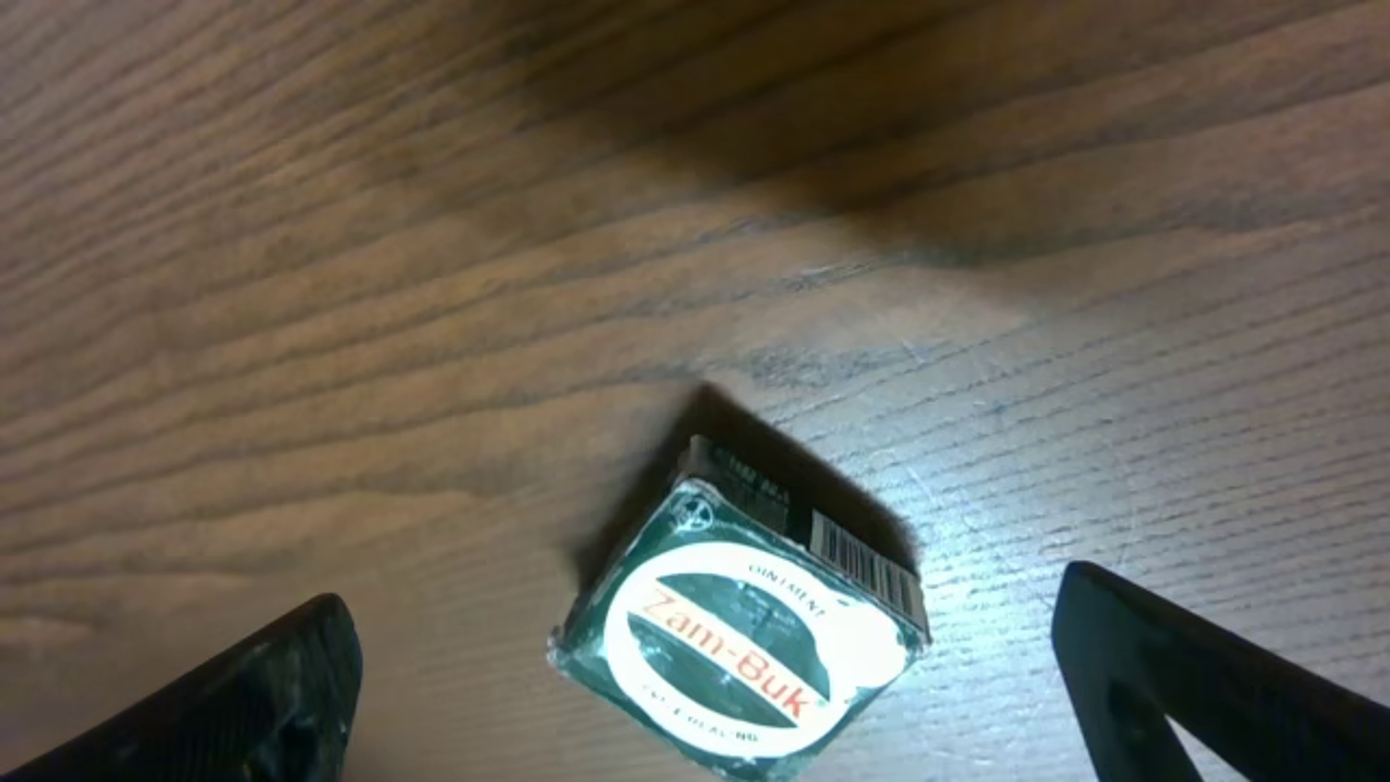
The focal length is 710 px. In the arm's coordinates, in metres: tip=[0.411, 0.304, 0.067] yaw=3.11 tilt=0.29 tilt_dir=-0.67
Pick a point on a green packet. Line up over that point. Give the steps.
Green packet: at (746, 628)
Going straight down, the gripper lands at: (750, 492)
Offset right in the image: about 0.001 m
Offset up in the image: about -0.029 m
Image right, in the arm's axes = (cos(yaw), sin(yaw)) = (cos(3.11), sin(3.11)) = (-1.000, 0.032)
Image up, in the arm's axes = (-sin(yaw), cos(yaw)) = (-0.032, -1.000)
Move = offset right * image right + offset up * image up = 0.001 * (-1.000, 0.032) + (-0.029) * (-0.032, -1.000) = (0.000, 0.029) m
Target = tip + move = (0.411, 0.304) + (0.000, 0.029) = (0.411, 0.333) m
Length of the move = sqrt(0.000^2 + 0.029^2) = 0.029 m
Lined up before the move (within 0.02 m)? 0.029 >= 0.02, so no
